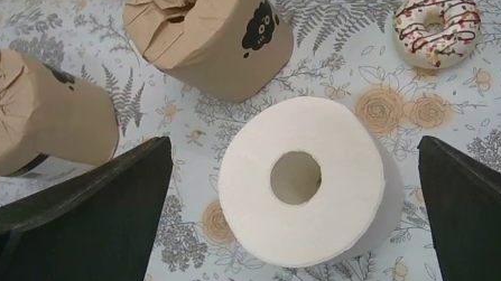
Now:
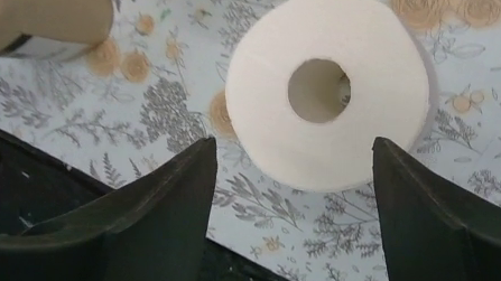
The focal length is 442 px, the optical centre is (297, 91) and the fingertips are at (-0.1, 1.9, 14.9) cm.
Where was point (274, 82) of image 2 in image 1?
[259, 173]
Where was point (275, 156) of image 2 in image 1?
[261, 236]
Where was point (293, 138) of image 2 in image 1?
[276, 219]
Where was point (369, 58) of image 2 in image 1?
[335, 148]
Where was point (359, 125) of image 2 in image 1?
[331, 204]
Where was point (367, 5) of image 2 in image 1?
[331, 106]
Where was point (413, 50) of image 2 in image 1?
[369, 139]
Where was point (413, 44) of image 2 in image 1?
[366, 134]
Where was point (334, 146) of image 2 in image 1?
[312, 223]
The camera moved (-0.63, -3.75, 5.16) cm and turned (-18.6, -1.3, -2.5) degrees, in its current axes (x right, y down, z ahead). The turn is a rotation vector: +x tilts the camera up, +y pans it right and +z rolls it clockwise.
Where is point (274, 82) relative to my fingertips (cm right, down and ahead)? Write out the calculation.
Same point in image 1: (259, 173)
Lens distortion: small
Corrected for the turn = (259, 173) rotated by (18.6, 1.3, 2.5) degrees = (269, 27)
Disparity in y = 27 - 82 = -55 px
Pixels from centre = 27 - 91 = -64 px
Depth = (focal length * move down - pixels from centre * move ahead) / disparity = (442 * (-3.75) - (-64) * 5.16) / (-55) = (-1657.5 - (-330.24)) / (-55) = -1327.26 / (-55) = 24.1 cm
Right of the camera = (x - centre x) * depth / focal length = (274 - 297) * 24.1 / 442 = -1.3 cm
Down from the camera = (y - centre y) * depth / focal length = (82 - 91) * 24.1 / 442 = -0.5 cm
From the fingertips = (right, down, depth) - fingertips = (-1.3, -0.5, 24.1) - (-0.1, 1.9, 14.9) = (-1.2, -2.4, 9.2) cm
Is that point where the fingertips would close? no
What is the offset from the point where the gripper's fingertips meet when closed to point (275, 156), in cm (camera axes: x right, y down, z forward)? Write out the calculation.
Same point in image 1: (261, 236)
Lens distortion: small
Corrected for the turn = (261, 236) rotated by (18.6, 1.3, 2.5) degrees = (270, 86)
Disparity in y = 86 - 156 = -70 px
Pixels from centre = 86 - 91 = -5 px
Depth = (focal length * move down - pixels from centre * move ahead) / disparity = (442 * (-3.75) - (-5) * 5.16) / (-70) = (-1657.5 - (-25.8)) / (-70) = -1631.7 / (-70) = 23.3 cm
Right of the camera = (x - centre x) * depth / focal length = (275 - 297) * 23.3 / 442 = -1.2 cm
Down from the camera = (y - centre y) * depth / focal length = (156 - 91) * 23.3 / 442 = 3.4 cm
From the fingertips = (right, down, depth) - fingertips = (-1.2, 3.4, 23.3) - (-0.1, 1.9, 14.9) = (-1.1, 1.5, 8.4) cm
Is that point where the fingertips would close? no
